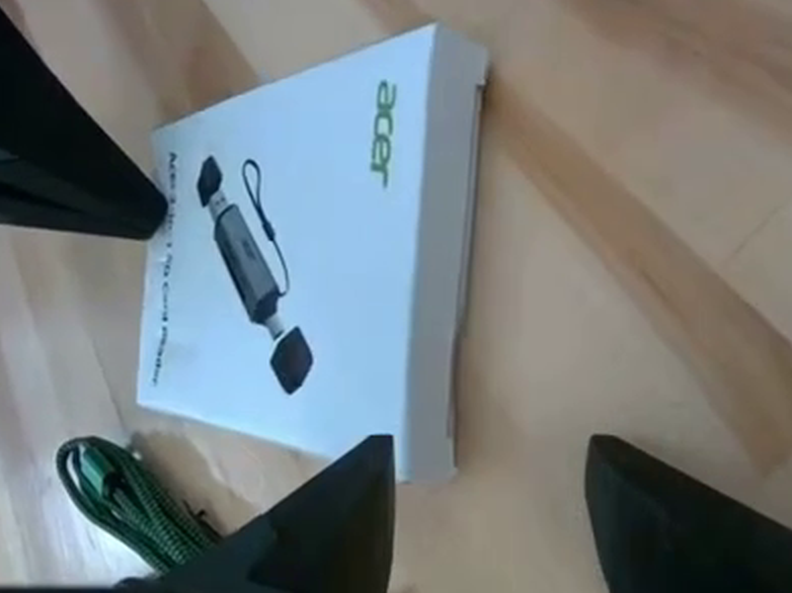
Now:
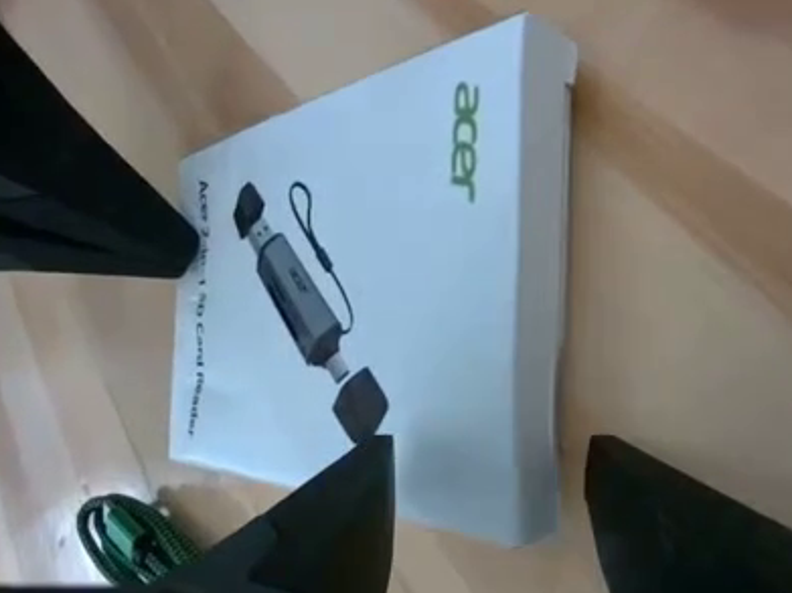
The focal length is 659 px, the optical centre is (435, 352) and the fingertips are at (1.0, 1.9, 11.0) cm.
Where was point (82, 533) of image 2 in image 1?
[61, 470]
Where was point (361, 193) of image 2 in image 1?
[300, 170]
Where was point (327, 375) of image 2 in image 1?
[266, 332]
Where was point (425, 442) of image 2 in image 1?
[341, 393]
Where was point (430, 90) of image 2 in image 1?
[357, 85]
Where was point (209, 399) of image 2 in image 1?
[172, 352]
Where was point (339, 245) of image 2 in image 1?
[281, 219]
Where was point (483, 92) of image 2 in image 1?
[399, 90]
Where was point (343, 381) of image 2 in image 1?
[279, 338]
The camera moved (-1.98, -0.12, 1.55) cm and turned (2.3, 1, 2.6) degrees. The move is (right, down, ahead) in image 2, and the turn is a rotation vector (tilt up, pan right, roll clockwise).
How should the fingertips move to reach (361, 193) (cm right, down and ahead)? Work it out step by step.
Match in image 1: (300, 170)
Lens distortion: small
Without the rotation = (300, 170) rotated by (-2.3, -1, -2.6) degrees = (282, 204)
Disparity in x = 282 - 361 = -79 px
Pixels from centre = 282 - 435 = -153 px
Depth = (focal length * move right - pixels from centre * move ahead) / disparity = (659 * (-1.98) - (-153) * 1.55) / (-79) = (-1304.82 - (-237.15)) / (-79) = -1067.67 / (-79) = 13.5 cm
Right of the camera = (x - centre x) * depth / focal length = (361 - 435) * 13.5 / 659 = -1.5 cm
Down from the camera = (y - centre y) * depth / focal length = (193 - 352) * 13.5 / 659 = -3.3 cm
From the fingertips = (right, down, depth) - fingertips = (-1.5, -3.3, 13.5) - (1.0, 1.9, 11.0) = (-2.5, -5.2, 2.5) cm
If I closed now, would that point be between the fingertips? no
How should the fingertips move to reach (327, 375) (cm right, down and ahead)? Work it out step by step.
Match in image 1: (266, 332)
Lens distortion: small
Without the rotation = (266, 332) rotated by (-2.3, -1, -2.6) degrees = (254, 366)
Disparity in x = 254 - 327 = -73 px
Pixels from centre = 254 - 435 = -181 px
Depth = (focal length * move right - pixels from centre * move ahead) / disparity = (659 * (-1.98) - (-181) * 1.55) / (-73) = (-1304.82 - (-280.55)) / (-73) = -1024.27 / (-73) = 14.0 cm
Right of the camera = (x - centre x) * depth / focal length = (327 - 435) * 14.0 / 659 = -2.3 cm
Down from the camera = (y - centre y) * depth / focal length = (375 - 352) * 14.0 / 659 = 0.5 cm
From the fingertips = (right, down, depth) - fingertips = (-2.3, 0.5, 14.0) - (1.0, 1.9, 11.0) = (-3.3, -1.4, 3.0) cm
If I closed now, would that point be between the fingertips? no
